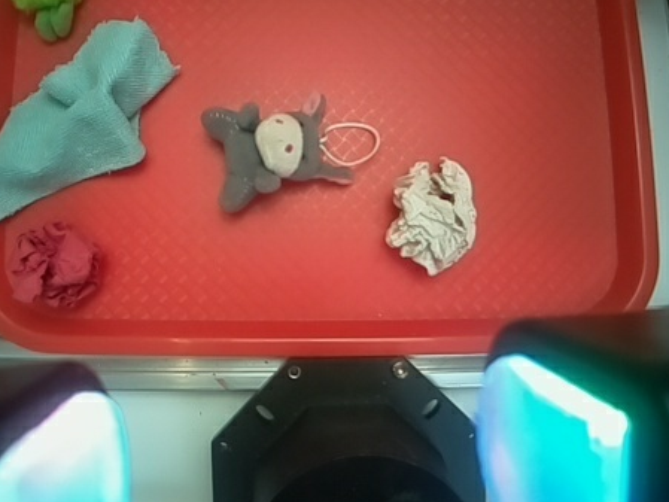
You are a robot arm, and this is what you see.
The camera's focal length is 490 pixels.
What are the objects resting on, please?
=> They are resting on a red tray with a raised rim and a textured surface.
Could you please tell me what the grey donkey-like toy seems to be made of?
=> Soft plush fabric
Judging from the image, how far is the spot at pixel 258,201 from the light blue cloth at 72,122? (Unit: centimeters) Roughly is fine. Digits only.
=> 11
how far is the spot at pixel 462,29 from the spot at pixel 143,185 in real life
(Unit: centimeters) Roughly is fine. Digits only.
=> 22
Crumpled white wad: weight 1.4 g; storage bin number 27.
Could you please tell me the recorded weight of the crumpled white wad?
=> 1.4 g
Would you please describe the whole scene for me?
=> Several small items are spread out in view, including a grey donkey-like soft toy with a loop, a light blue cloth, and two crumpled wads, one white and one dark pink. Part of a bright green object shows at the top left corner. Dark gripper parts with glowing, bluish-white areas appear along the bottom.
Quick one: depth of the light blue cloth at 72,122? (Unit: centimeters) Roughly is fine. Digits only.
=> 25
Who's farther from the camera here, the spot at pixel 258,201 or the red paper at 54,267?
=> spot at pixel 258,201
